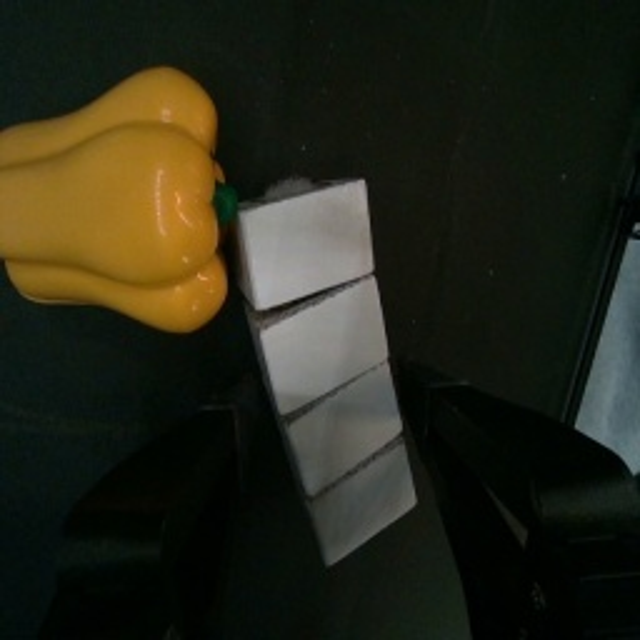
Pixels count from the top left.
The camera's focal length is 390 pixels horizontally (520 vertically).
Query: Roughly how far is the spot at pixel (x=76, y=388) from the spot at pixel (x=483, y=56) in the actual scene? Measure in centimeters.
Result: 18.7 centimeters
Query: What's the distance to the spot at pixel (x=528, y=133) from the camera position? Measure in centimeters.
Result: 17.8 centimeters
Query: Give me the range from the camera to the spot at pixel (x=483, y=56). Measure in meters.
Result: 0.163 meters
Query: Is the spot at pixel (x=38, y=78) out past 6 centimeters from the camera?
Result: Yep
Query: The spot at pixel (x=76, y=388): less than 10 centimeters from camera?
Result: Nope
